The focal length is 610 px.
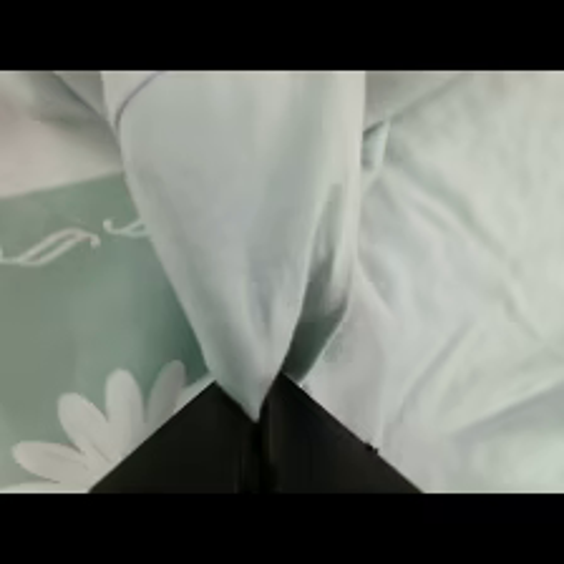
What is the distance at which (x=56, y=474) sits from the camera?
9.04 inches

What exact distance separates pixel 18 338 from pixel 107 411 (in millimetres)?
46

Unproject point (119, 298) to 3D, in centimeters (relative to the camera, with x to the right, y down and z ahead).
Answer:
(-5.2, 0.2, 21.9)

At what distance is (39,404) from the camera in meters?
0.216

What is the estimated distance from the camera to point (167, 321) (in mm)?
232

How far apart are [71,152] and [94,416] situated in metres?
0.099

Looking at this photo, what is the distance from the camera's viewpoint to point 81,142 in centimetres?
19.4

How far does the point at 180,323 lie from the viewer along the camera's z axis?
0.774 feet

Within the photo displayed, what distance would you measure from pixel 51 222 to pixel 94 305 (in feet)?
0.111

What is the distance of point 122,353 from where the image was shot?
8.94 inches

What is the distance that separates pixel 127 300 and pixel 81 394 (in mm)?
39

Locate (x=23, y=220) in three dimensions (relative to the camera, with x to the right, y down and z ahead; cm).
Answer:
(-7.7, -2.3, 19.4)

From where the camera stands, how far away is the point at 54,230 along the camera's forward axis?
0.200 m

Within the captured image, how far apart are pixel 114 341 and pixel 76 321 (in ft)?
0.055

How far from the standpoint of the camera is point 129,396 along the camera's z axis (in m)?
0.235

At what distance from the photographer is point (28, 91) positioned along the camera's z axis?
0.592 ft

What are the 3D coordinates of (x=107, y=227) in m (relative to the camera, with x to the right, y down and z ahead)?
(-0.054, -0.022, 0.208)

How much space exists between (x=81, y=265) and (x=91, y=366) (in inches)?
1.53
